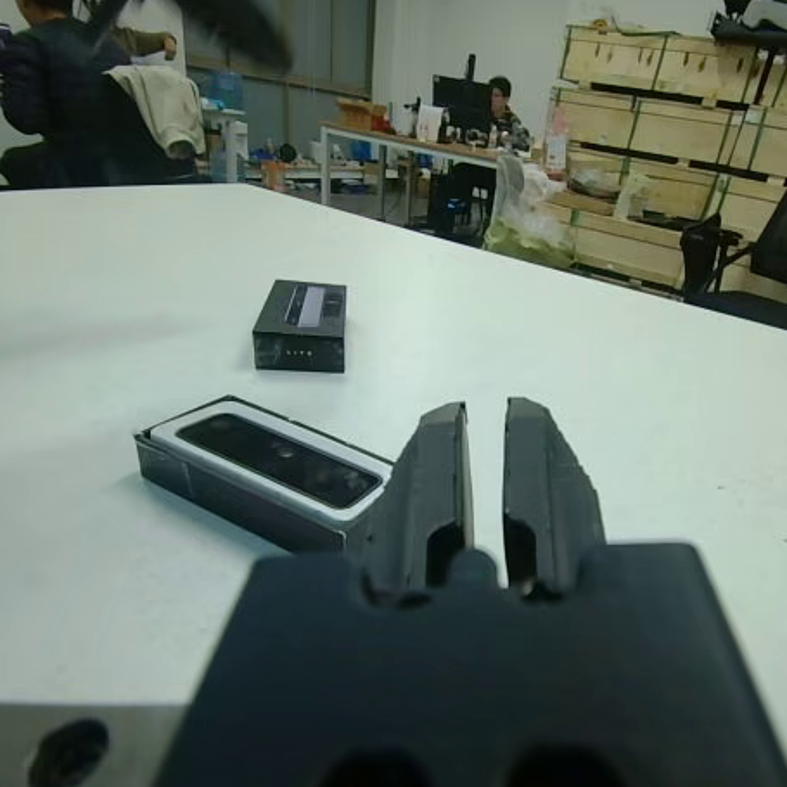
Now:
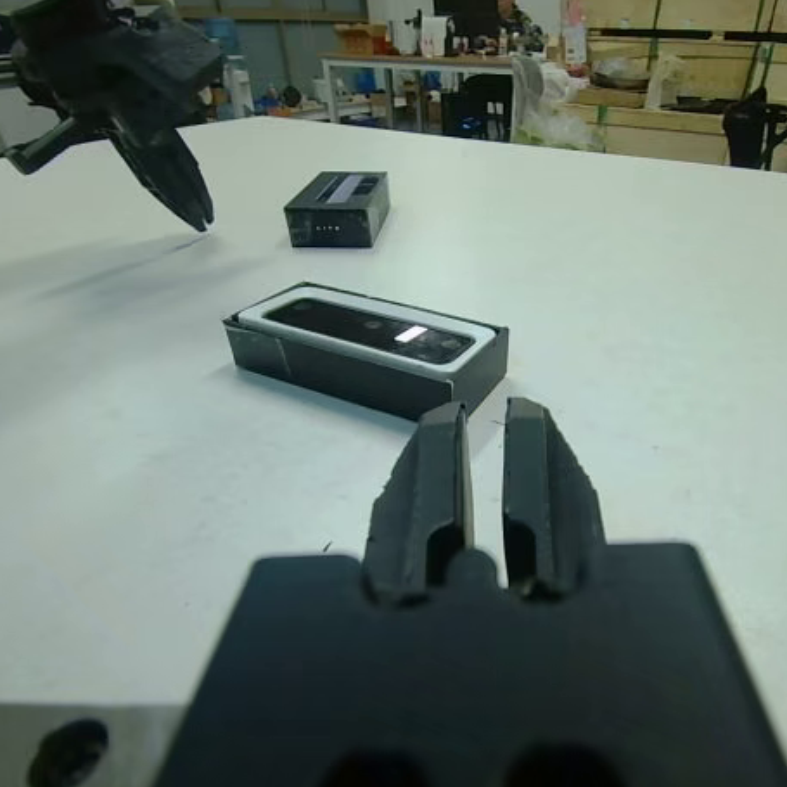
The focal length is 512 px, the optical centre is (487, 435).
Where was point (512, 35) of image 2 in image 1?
[502, 133]
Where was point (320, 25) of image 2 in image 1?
[324, 93]
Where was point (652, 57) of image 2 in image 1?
[624, 173]
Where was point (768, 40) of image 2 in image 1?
[726, 173]
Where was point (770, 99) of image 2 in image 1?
[724, 225]
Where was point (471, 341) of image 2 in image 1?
[377, 483]
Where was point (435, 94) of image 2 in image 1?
[425, 171]
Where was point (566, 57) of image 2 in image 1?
[547, 162]
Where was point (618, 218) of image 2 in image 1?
[556, 344]
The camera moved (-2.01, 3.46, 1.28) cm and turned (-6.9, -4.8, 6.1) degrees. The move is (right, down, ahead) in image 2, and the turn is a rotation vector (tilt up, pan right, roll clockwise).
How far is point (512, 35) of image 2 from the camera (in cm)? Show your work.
In image 1: (502, 133)
Lens distortion: small
Corrected for the turn = (502, 133) rotated by (6.9, 4.8, -6.1) degrees = (510, 40)
Disparity in y = 40 - 35 = 5 px, too small to triangulate
Depth ≈ 328.2 cm
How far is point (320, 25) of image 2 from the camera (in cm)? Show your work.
In image 1: (324, 93)
Lens distortion: small
Corrected for the turn = (324, 93) rotated by (6.9, 4.8, -6.1) degrees = (317, 26)
Disparity in x = 317 - 320 = -3 px, too small to triangulate
Depth ≈ 392.9 cm
